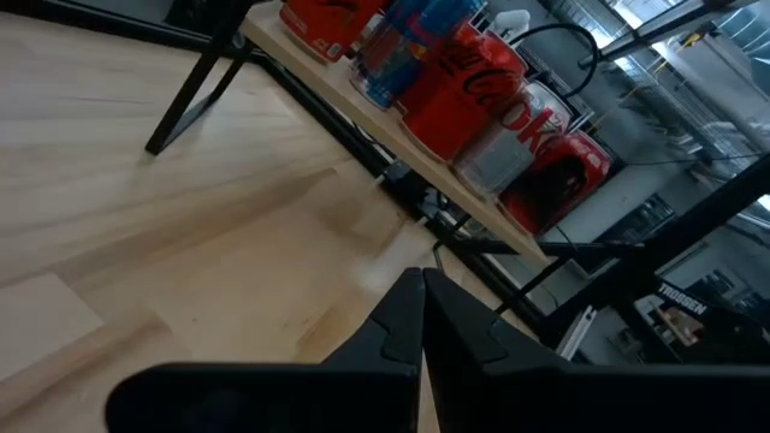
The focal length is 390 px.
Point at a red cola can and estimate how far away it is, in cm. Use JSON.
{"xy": [566, 175], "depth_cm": 42.5}
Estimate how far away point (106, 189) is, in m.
0.28
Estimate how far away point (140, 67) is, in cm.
43.0
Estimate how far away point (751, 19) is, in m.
2.07
